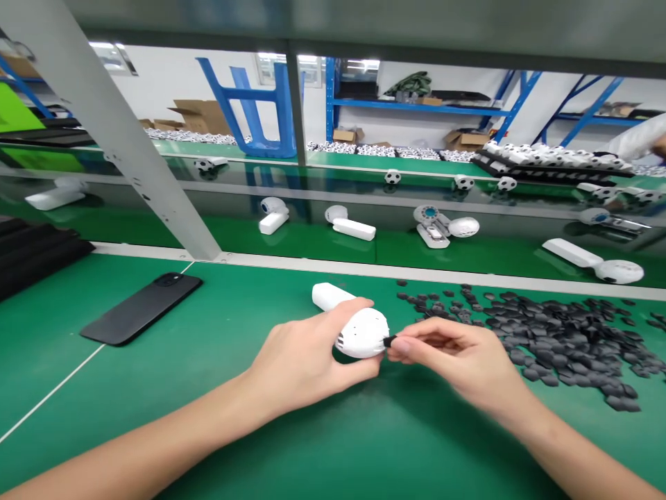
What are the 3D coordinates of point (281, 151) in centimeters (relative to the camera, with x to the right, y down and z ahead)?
(-24.8, -62.8, 107.5)

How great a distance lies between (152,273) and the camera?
16.11 inches

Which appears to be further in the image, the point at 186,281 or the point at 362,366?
the point at 186,281

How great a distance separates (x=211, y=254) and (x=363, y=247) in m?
0.333

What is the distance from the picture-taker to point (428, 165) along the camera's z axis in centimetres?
194.4

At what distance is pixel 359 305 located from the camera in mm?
229

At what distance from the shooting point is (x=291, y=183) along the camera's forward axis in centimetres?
121.4

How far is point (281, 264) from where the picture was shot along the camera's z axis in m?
0.415

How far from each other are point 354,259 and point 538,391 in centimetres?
39.7

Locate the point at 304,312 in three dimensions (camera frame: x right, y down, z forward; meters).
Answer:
(-0.044, 0.130, 0.342)

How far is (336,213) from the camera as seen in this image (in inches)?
21.73

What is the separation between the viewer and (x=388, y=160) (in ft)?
6.596

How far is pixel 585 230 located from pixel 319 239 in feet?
2.826

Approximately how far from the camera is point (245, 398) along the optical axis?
0.187 m

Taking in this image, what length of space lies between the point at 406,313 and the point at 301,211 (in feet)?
3.803

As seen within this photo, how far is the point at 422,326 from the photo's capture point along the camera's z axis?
20.6 centimetres

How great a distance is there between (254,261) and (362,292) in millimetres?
221

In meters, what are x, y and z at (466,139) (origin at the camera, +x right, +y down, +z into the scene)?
(1.413, -1.542, 2.196)

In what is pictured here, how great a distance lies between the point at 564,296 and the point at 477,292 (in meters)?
0.172

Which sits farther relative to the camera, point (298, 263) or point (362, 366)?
point (298, 263)

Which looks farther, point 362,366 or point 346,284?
point 346,284
